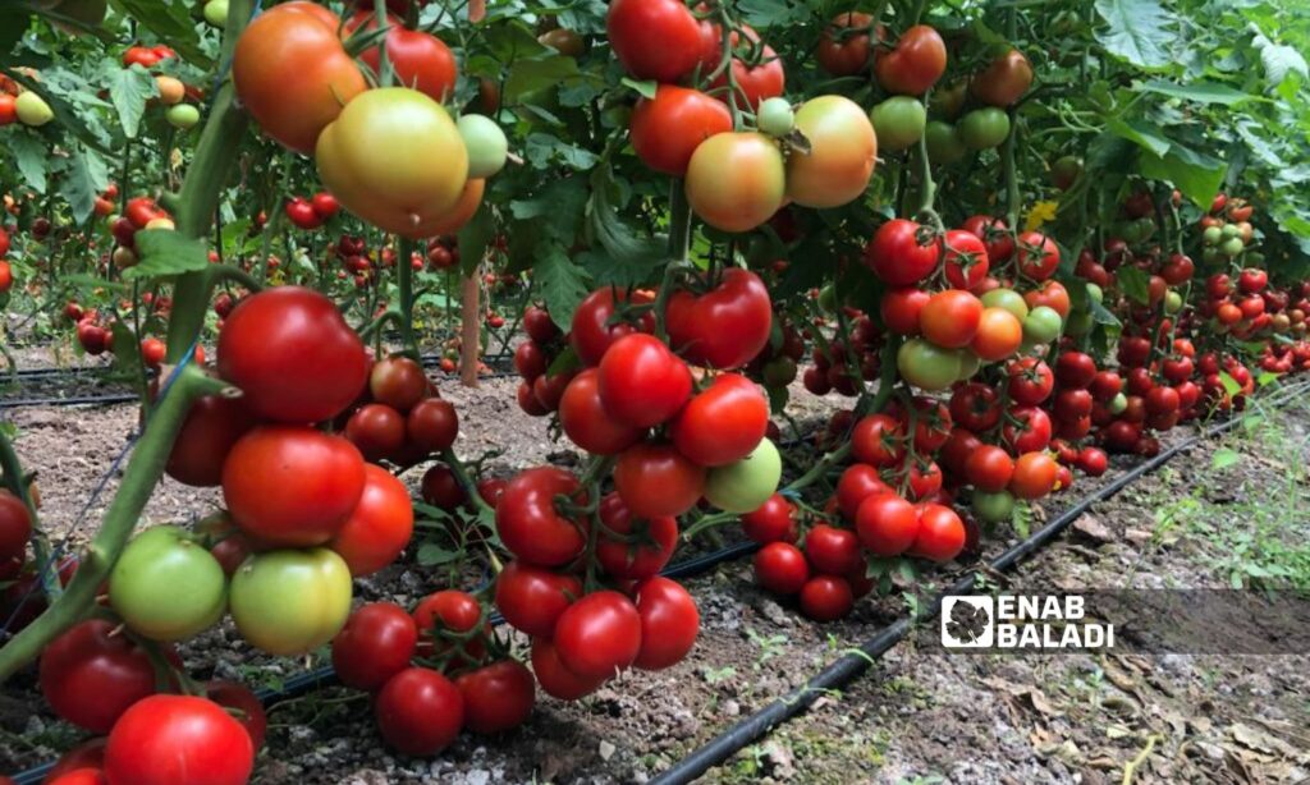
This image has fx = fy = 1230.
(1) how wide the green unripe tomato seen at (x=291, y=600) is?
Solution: approx. 6.6 centimeters
